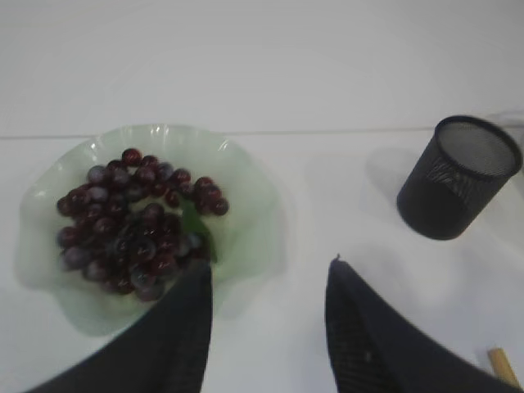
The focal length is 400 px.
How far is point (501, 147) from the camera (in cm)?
39.8
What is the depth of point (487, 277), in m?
0.406
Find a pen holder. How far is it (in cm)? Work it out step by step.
Position in the image: (458, 175)
Edges: (407, 225), (497, 126)
Size in pixels = √((497 − 407)² + (225 − 126)²) = 134 px
Physical size ≈ 13.1 cm
Depth = focal length × physical size ÷ size in pixels = 400 × 13.1 ÷ 134 = 39.1 cm
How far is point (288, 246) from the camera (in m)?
0.402
